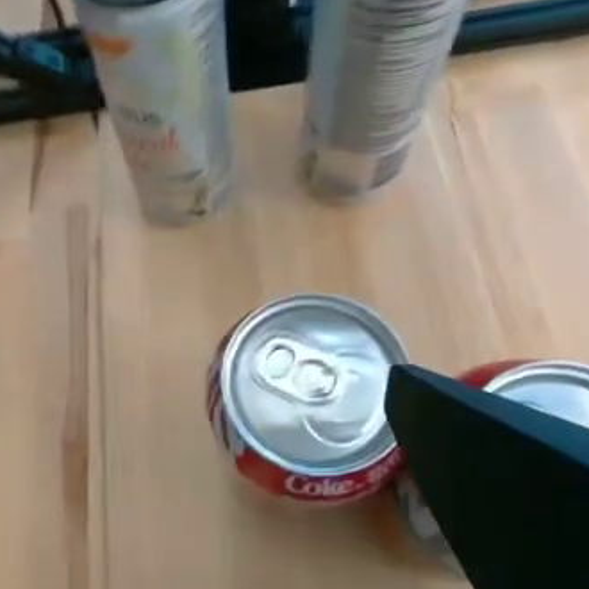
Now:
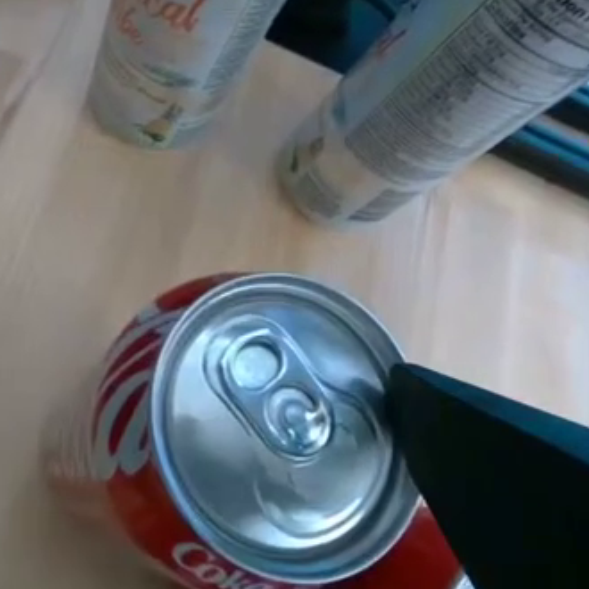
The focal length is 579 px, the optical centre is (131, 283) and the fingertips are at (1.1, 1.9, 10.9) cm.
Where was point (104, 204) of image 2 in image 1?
[190, 277]
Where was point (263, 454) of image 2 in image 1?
[304, 409]
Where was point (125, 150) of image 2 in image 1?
[185, 232]
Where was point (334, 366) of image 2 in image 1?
[331, 337]
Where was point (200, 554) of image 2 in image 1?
[299, 479]
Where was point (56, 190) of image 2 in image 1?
[153, 285]
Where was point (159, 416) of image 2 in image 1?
[237, 415]
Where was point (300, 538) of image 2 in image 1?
[354, 443]
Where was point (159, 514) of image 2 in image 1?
[267, 469]
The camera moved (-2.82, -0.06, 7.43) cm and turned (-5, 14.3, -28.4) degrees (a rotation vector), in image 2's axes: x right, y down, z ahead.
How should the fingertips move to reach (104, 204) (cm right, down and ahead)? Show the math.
In image 1: (190, 277)
Lens distortion: small
Without the rotation = (190, 277) rotated by (5, -14.3, 28.4) degrees = (59, 222)
Parallax in x = 59 - 104 = -45 px
Pixels from centre = 59 - 131 = -72 px
Depth = (focal length * move right - pixels from centre * move ahead) / parallax = (579 * (-2.82) - (-72) * 7.43) / (-45) = (-1632.78 - (-534.96)) / (-45) = -1097.82 / (-45) = 24.4 cm
Right of the camera = (x - centre x) * depth / focal length = (104 - 131) * 24.4 / 579 = -1.1 cm
Down from the camera = (y - centre y) * depth / focal length = (204 - 283) * 24.4 / 579 = -3.3 cm
Offset = (right, down, depth) - fingertips = (-1.1, -3.3, 24.4) - (1.1, 1.9, 10.9) = (-2.2, -5.2, 13.5) cm
Would the fingertips close on that exact spot? no
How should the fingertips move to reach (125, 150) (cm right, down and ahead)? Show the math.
In image 1: (185, 232)
Lens distortion: small
Without the rotation = (185, 232) rotated by (5, -14.3, 28.4) degrees = (76, 179)
Parallax in x = 76 - 125 = -49 px
Pixels from centre = 76 - 131 = -55 px
Depth = (focal length * move right - pixels from centre * move ahead) / parallax = (579 * (-2.82) - (-55) * 7.43) / (-49) = (-1632.78 - (-408.65)) / (-49) = -1224.13 / (-49) = 25.0 cm
Right of the camera = (x - centre x) * depth / focal length = (125 - 131) * 25.0 / 579 = -0.3 cm
Down from the camera = (y - centre y) * depth / focal length = (150 - 283) * 25.0 / 579 = -5.7 cm
Offset = (right, down, depth) - fingertips = (-0.3, -5.7, 25.0) - (1.1, 1.9, 10.9) = (-1.4, -7.6, 14.1) cm
Would the fingertips close on that exact spot? no
